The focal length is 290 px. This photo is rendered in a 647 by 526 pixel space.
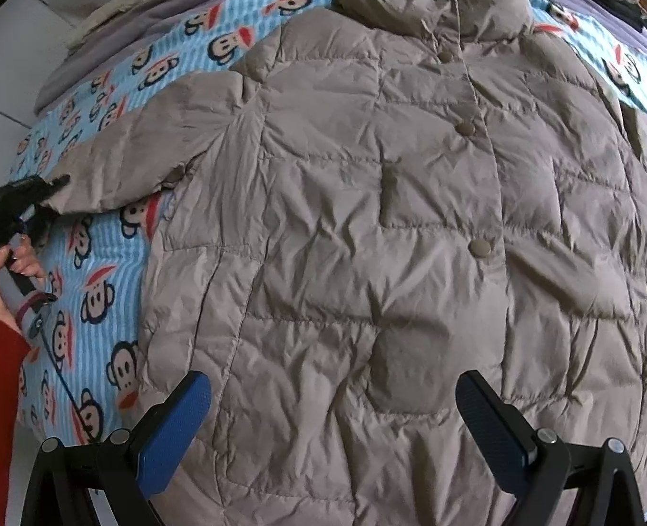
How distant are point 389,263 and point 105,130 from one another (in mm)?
444

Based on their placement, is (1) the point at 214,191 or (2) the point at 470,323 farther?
(1) the point at 214,191

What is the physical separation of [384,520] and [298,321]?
15.4 centimetres

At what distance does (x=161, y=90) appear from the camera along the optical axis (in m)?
0.29

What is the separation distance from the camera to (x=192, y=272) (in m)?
0.22

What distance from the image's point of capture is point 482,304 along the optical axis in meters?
0.16

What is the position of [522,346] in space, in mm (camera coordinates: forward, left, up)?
(154, -131, -52)

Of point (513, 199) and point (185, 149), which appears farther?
point (185, 149)

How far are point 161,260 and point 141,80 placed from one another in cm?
35.6

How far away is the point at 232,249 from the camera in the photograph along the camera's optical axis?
222 millimetres

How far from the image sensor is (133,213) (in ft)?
0.93

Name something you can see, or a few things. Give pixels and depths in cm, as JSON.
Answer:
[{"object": "blue monkey-print blanket", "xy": [93, 298], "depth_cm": 27.2}, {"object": "taupe quilted puffer jacket", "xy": [388, 252], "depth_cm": 18.3}]

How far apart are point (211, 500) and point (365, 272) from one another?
8.35 inches

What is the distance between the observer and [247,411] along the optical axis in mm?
181

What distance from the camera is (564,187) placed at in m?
0.17

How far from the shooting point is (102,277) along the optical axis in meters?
0.28

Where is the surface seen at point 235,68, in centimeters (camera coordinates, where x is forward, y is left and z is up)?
(27.8, 10.3, 23.1)
